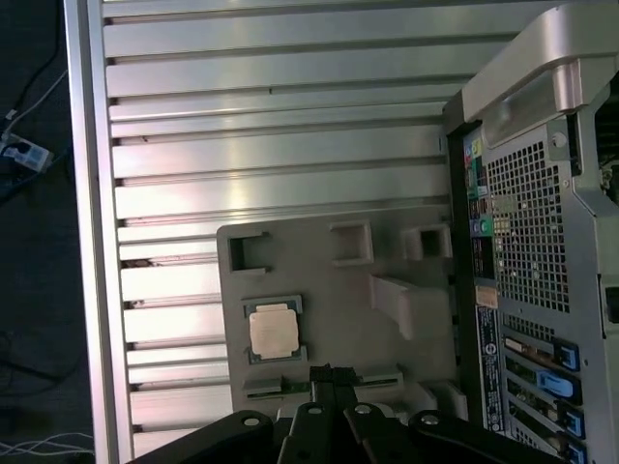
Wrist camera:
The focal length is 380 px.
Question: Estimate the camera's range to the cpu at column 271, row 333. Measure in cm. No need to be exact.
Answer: 35 centimeters

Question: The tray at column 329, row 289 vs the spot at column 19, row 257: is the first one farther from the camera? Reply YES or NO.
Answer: NO

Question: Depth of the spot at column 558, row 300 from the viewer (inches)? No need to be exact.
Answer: 9 inches

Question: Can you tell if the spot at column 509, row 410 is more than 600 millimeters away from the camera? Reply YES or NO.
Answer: NO

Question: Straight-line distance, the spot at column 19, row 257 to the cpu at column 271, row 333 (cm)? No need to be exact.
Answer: 118 centimeters

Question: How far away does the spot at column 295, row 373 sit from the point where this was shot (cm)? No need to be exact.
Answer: 36 centimeters

